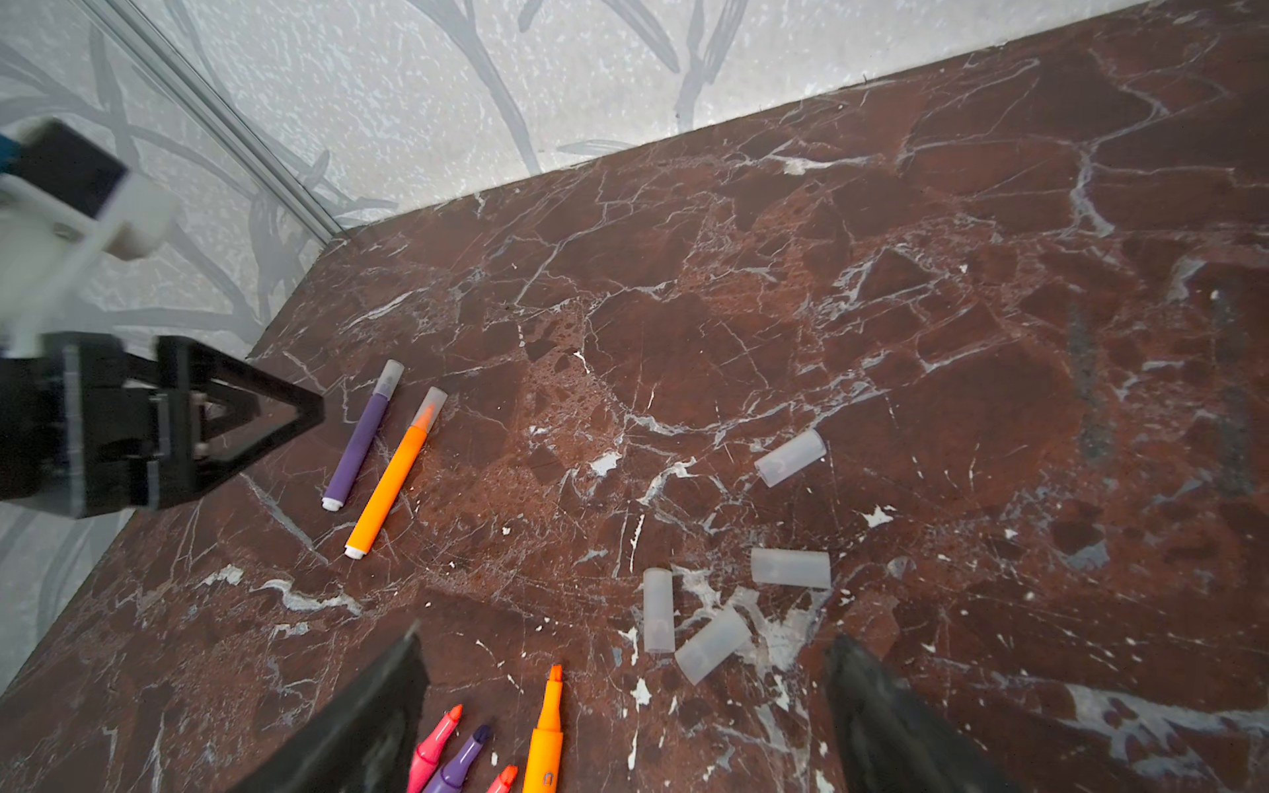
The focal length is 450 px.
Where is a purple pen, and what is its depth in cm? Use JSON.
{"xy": [367, 425], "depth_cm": 39.2}
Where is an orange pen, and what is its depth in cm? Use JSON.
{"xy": [377, 510], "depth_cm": 33.2}
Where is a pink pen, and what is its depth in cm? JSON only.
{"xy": [429, 750], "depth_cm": 23.0}
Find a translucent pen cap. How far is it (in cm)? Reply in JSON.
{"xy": [394, 370], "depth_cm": 42.5}
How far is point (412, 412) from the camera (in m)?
0.40
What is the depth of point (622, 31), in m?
0.45
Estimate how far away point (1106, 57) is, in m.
0.33
